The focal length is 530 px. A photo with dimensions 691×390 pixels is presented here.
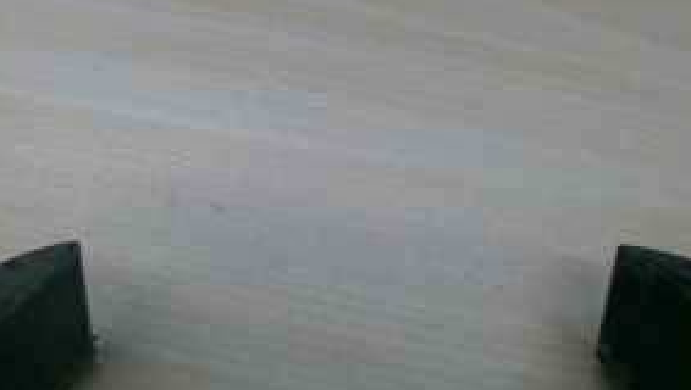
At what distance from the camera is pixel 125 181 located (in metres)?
0.140

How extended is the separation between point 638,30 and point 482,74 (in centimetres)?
6.0

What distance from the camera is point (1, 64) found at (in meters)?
0.156

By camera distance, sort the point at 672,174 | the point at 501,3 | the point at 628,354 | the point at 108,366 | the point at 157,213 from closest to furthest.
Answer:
1. the point at 628,354
2. the point at 108,366
3. the point at 157,213
4. the point at 672,174
5. the point at 501,3

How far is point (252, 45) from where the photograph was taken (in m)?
0.169

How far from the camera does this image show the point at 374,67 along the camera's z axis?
0.555ft

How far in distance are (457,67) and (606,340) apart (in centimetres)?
9.9

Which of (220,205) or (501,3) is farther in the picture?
(501,3)

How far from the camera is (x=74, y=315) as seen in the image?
0.079 m

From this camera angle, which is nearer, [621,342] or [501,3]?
[621,342]

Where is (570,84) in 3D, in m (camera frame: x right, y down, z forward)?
(0.069, -0.034, 0.174)

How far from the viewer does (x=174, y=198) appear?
0.454 ft

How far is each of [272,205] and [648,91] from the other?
123mm

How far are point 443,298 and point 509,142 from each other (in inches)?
2.13

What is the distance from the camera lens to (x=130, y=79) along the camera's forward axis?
0.158 m

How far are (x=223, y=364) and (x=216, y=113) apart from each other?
0.240 feet

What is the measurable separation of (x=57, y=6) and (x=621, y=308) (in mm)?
182

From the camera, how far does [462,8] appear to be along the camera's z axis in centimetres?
18.7

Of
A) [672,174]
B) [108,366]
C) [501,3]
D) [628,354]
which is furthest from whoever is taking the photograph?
[501,3]

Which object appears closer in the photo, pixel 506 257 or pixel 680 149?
pixel 506 257

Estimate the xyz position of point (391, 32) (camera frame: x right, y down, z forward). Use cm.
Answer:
(1.4, -5.3, 17.8)

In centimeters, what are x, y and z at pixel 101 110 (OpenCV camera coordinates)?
(-7.2, -2.5, 15.1)

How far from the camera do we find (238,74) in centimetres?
16.2
